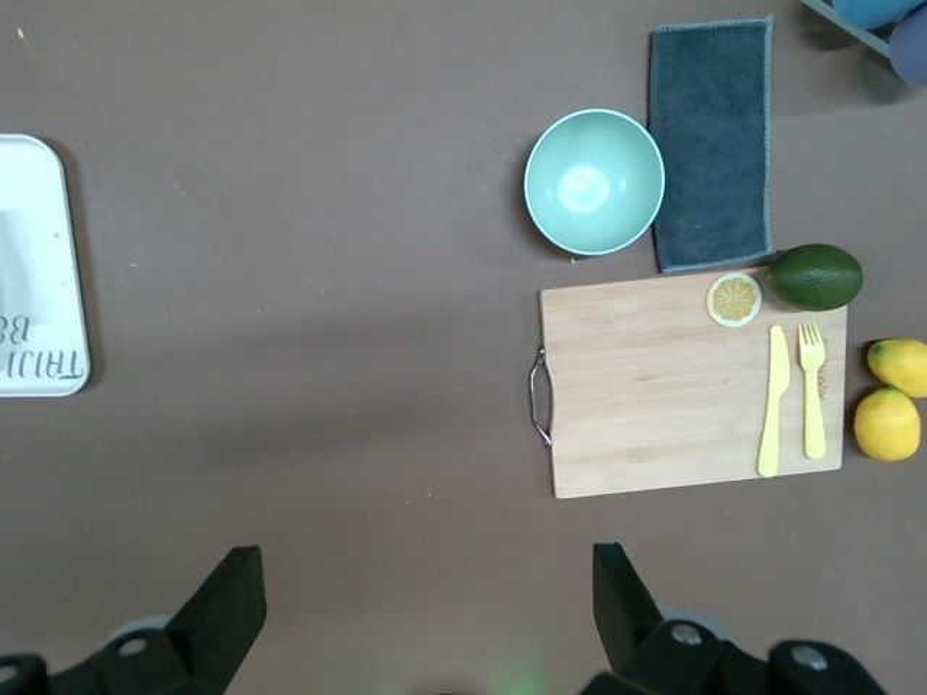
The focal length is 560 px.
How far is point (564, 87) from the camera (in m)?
0.554
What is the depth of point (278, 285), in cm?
58.4
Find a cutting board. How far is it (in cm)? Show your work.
Pixel: (658, 387)
Endpoints: (552, 391), (844, 370)
Apparent size = sqrt((844 - 552)**2 + (391 - 370)**2) = 293 px
Physical size ~ 32.2 cm
Depth = focal length * physical size / apparent size = 560 * 32.2 / 293 = 61.5 cm
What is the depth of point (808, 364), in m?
0.601
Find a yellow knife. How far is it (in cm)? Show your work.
Pixel: (768, 466)
Endpoints: (768, 477), (782, 327)
Apparent size = sqrt((782 - 768)**2 + (477 - 327)**2) = 151 px
Physical size ~ 16.9 cm
Depth = focal length * physical size / apparent size = 560 * 16.9 / 151 = 62.7 cm
